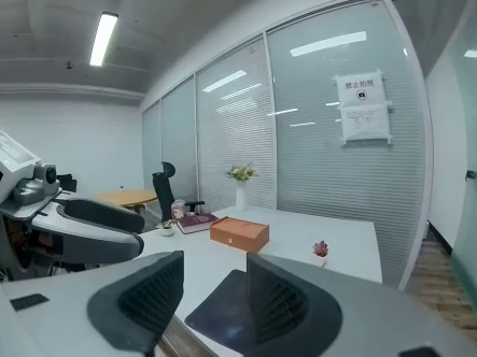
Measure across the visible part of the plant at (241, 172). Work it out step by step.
True size ≈ 21.4 cm
Edge pixels: (226, 175), (255, 171)
Size in the image = √((255 − 226)² + (175 − 171)²) = 29 px
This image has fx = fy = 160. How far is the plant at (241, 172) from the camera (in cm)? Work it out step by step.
Depth = focal length × true size / size in the image = 160 × 21.4 / 29 = 118.1 cm
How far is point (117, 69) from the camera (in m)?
2.93
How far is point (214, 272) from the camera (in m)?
0.50
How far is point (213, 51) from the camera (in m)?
1.73
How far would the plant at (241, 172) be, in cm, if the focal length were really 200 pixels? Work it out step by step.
Depth = focal length × true size / size in the image = 200 × 21.4 / 29 = 147.6 cm
